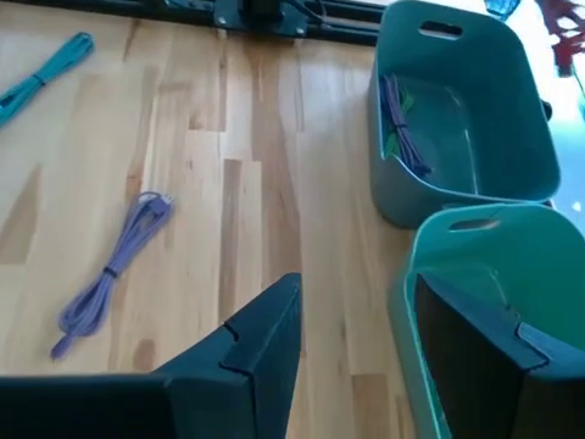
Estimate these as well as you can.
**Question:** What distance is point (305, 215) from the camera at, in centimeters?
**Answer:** Roughly 46.9 cm from the viewpoint.

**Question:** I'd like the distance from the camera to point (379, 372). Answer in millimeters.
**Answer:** Around 403 mm.

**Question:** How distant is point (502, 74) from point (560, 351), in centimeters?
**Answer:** That's roughly 54.5 cm.

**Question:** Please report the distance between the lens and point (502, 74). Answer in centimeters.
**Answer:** The camera is 50.3 cm from point (502, 74).

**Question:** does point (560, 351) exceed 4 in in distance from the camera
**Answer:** No.

